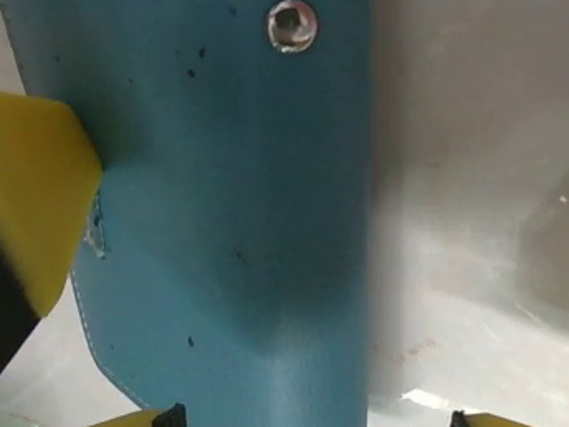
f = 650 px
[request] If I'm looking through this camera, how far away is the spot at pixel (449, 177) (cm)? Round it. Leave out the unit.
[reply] 10
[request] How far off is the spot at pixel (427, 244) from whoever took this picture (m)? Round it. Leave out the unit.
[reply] 0.11
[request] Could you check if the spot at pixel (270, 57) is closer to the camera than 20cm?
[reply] yes
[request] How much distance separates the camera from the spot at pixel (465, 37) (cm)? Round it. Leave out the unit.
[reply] 9
